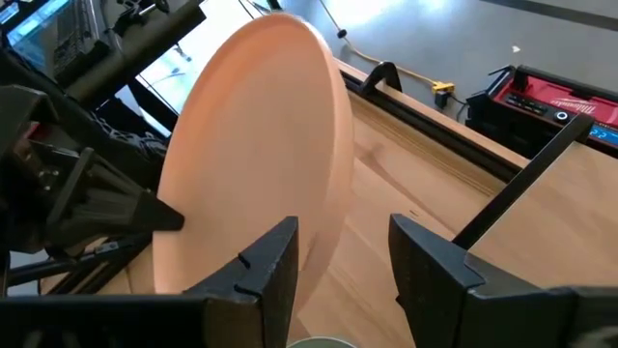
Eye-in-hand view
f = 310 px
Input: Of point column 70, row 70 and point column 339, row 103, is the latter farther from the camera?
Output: no
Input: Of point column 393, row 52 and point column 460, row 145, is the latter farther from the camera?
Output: no
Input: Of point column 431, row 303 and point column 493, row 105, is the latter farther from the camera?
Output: yes
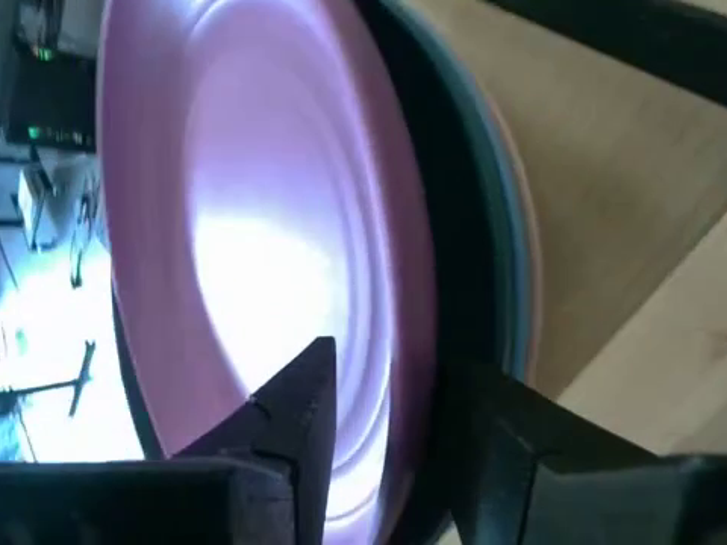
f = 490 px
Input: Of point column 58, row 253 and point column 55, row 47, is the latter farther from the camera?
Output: no
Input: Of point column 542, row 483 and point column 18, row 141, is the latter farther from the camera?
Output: yes
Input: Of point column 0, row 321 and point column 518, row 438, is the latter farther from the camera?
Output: no
